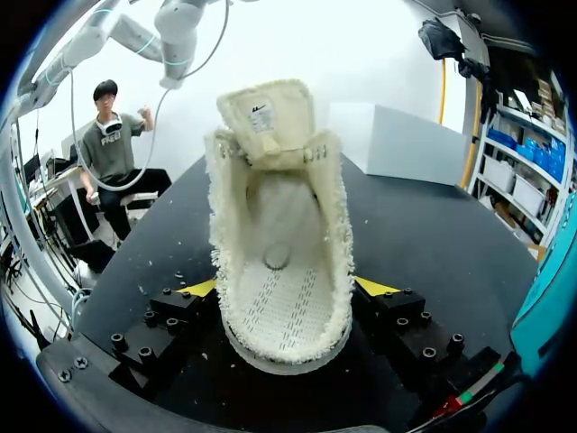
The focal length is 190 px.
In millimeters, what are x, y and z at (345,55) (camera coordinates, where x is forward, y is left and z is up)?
(1093, -452, 1283)

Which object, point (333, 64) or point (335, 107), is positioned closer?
point (335, 107)

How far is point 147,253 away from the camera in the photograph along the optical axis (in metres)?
0.149

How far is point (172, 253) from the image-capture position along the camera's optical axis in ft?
0.500

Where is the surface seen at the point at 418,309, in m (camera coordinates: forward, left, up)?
(0.064, -0.058, -0.043)

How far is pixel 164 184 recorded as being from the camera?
114.0 centimetres

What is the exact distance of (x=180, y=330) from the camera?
57 millimetres

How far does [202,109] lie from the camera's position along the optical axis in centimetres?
125.3

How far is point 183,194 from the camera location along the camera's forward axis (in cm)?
25.8

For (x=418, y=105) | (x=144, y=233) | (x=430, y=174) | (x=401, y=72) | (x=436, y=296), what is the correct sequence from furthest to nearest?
(x=418, y=105) > (x=401, y=72) > (x=430, y=174) > (x=144, y=233) > (x=436, y=296)

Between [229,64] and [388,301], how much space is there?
1.653 meters

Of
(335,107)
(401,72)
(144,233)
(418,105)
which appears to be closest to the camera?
(144,233)

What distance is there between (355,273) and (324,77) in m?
1.559

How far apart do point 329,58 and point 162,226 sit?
1.619 m

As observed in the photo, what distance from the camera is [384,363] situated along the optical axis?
78 mm

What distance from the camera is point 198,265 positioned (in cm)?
14.4

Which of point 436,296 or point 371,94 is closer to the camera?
point 436,296

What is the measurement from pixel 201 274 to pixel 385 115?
14.77 inches

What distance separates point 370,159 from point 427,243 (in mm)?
217

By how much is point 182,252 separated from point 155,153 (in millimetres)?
1758

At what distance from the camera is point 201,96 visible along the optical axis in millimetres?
1190

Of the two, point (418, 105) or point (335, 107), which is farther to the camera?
point (418, 105)

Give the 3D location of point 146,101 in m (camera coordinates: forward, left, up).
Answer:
(1.096, 1.259, 0.992)
